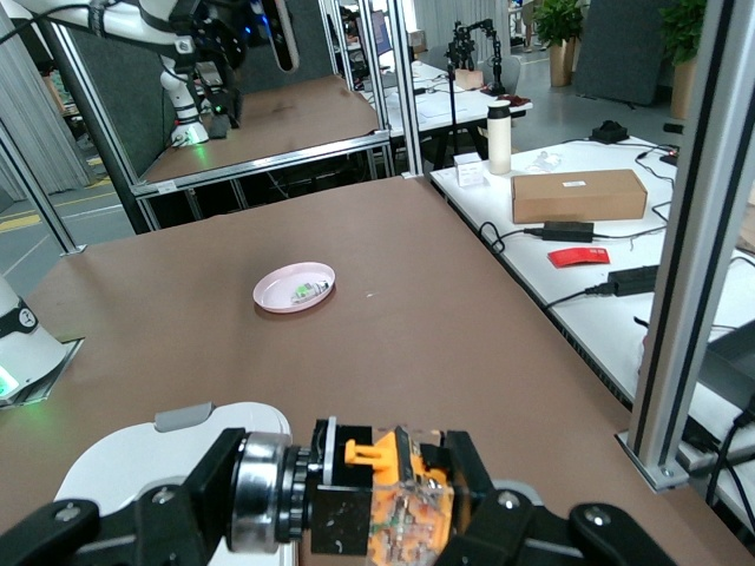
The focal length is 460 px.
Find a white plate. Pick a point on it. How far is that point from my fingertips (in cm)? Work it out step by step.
Where the fingertips would meet: pixel (350, 451), depth ≈ 16.4 cm
White plate: pixel (276, 288), depth ≈ 103.0 cm
Forward = object depth − fingertip depth = 103.0 − 16.4 = 86.6 cm
Right of the fingertips ≈ -22.3 cm
Down from the fingertips ≈ -5.2 cm
Total distance = √(forward² + right² + down²) = √(86.6² + (-22.3)² + (-5.2)²) = 89.6 cm
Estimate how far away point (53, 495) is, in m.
0.653
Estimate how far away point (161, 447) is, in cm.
50.5
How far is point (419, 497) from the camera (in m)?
0.126
